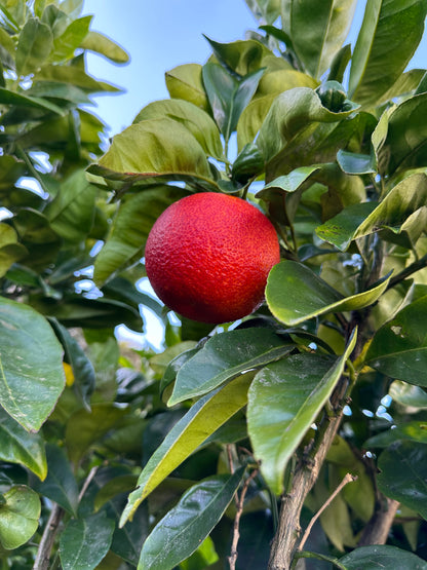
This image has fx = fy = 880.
1. I need the length of the thin twig at (324,506). I need it in cm.
5.3
2. Would the red citrus fruit make it through a 3.8cm-wide passage?
No
3. Which is nearest the camera out of the green leaf at (288,408) and the red citrus fruit?
green leaf
4. depth of the thin twig at (324,506)
I need it in cm.
49.2
5. How far is the red citrus fruit at (211,257) away from the thin twig at (324,506)? I need it in cm.
15.4
